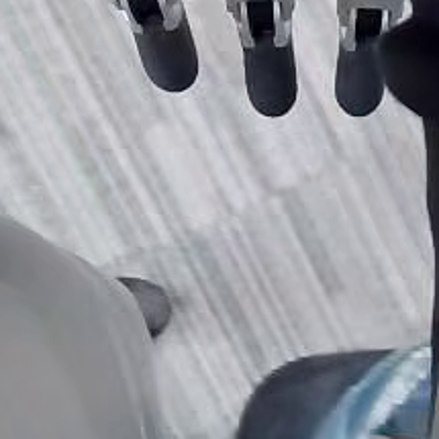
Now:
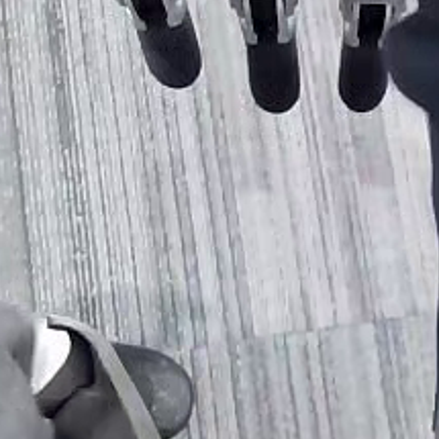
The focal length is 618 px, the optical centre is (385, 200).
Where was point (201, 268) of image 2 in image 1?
[138, 195]
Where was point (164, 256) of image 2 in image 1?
[108, 195]
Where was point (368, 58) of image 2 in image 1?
on the gripper
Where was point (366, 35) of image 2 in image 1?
on the gripper
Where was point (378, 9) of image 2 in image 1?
on the gripper
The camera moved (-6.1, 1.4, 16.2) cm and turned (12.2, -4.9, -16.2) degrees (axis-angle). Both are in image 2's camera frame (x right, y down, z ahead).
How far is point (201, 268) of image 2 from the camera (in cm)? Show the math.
In image 1: (138, 195)
Lens distortion: small
Corrected for the turn = (138, 195) rotated by (-12.2, 4.9, 16.2) degrees = (188, 264)
Disparity in x = 188 - 201 = -13 px
Pixels from centre = 188 - 385 = -197 px
Depth = (focal length · move right - pixels from centre · move ahead) / disparity = (618 · (-6.1) - (-197) · 16.2) / (-13) = (-3769.8 - (-3191.4)) / (-13) = -578.4 / (-13) = 44.5 cm
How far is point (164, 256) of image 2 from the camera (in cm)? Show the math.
In image 1: (108, 195)
Lens distortion: small
Corrected for the turn = (108, 195) rotated by (-12.2, 4.9, 16.2) degrees = (161, 256)
Disparity in x = 161 - 164 = -3 px, too small to triangulate
Depth ≈ 43.5 cm
